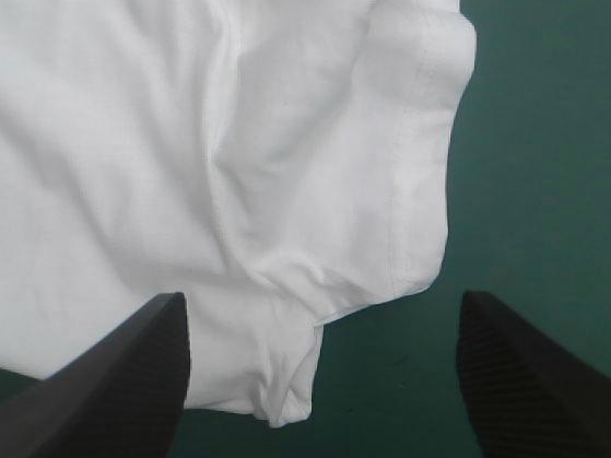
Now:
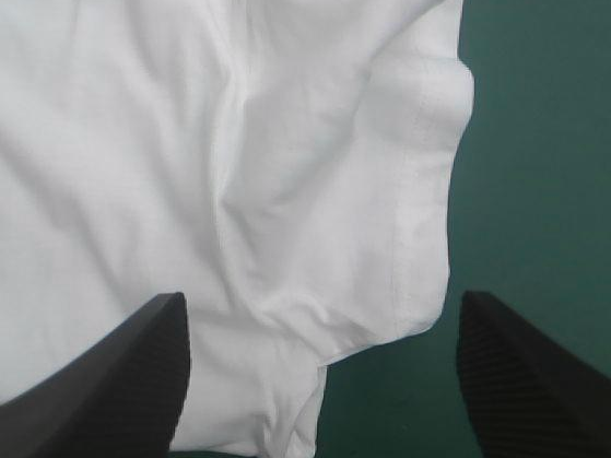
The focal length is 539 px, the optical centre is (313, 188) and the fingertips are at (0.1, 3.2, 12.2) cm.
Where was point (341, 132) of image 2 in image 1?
[338, 87]
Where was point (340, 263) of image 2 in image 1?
[337, 223]
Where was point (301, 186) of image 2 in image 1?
[296, 143]
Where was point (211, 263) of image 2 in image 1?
[205, 222]
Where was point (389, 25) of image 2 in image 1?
out of view
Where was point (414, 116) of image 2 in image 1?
[413, 72]
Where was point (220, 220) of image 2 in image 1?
[213, 178]
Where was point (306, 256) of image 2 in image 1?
[302, 215]
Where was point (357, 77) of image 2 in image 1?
[356, 27]
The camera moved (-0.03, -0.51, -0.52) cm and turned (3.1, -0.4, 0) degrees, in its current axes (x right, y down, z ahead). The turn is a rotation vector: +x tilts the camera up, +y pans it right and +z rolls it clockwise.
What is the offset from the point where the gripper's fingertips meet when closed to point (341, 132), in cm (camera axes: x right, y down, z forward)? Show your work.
In image 1: (338, 87)
Lens distortion: small
Without the rotation = (338, 87) rotated by (-3.1, 0.4, 0) degrees = (342, 117)
Parallax in y = 117 - 132 = -15 px
Pixels from centre = 117 - 188 = -71 px
Depth = (focal length × move down - pixels from centre × move ahead) / parallax = (539 × (-0.51) - (-71) × (-0.52)) / (-15) = (-274.89 - 36.92) / (-15) = -311.81 / (-15) = 20.8 cm
Right of the camera = (x - centre x) × depth / focal length = (341 - 313) × 20.8 / 539 = 1.1 cm
Down from the camera = (y - centre y) × depth / focal length = (132 - 188) × 20.8 / 539 = -2.2 cm
Offset = (right, down, depth) - fingertips = (1.1, -2.2, 20.8) - (0.1, 3.2, 12.2) = (1.0, -5.4, 8.6) cm
If I closed now, would that point be between the fingertips? no
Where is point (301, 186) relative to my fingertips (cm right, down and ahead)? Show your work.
In image 1: (296, 143)
Lens distortion: small, but the parallax is too slight for a reliable depth
Depth by eye ≈ 22.0 cm
Right of the camera = (x - centre x) × depth / focal length = (301 - 313) × 22.0 / 539 = -0.5 cm
Down from the camera = (y - centre y) × depth / focal length = (186 - 188) × 22.0 / 539 = -0.1 cm
Offset = (right, down, depth) - fingertips = (-0.5, -0.1, 22.0) - (0.1, 3.2, 12.2) = (-0.6, -3.3, 9.8) cm
If I closed now, would that point be between the fingertips? no
